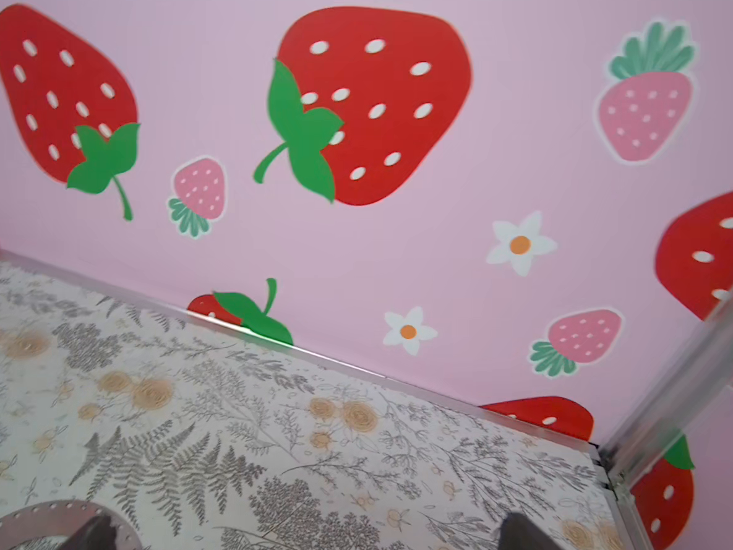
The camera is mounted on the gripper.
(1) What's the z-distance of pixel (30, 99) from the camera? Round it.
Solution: 17 inches
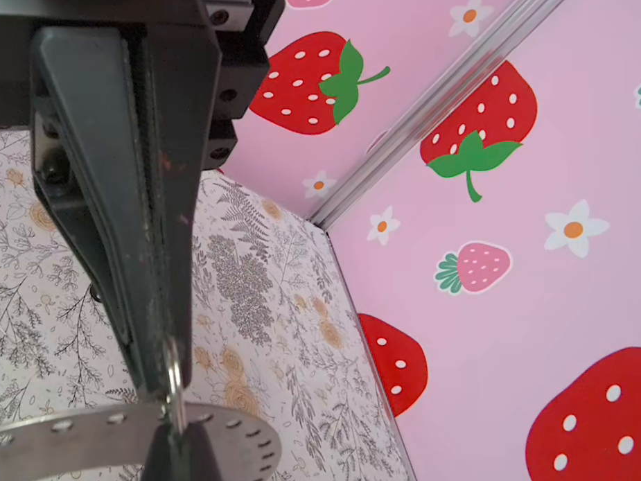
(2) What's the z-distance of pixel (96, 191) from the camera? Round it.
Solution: 4 inches
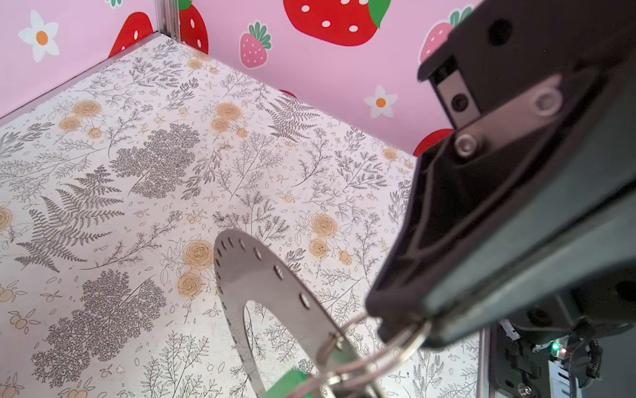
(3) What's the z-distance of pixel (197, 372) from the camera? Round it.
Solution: 11 inches
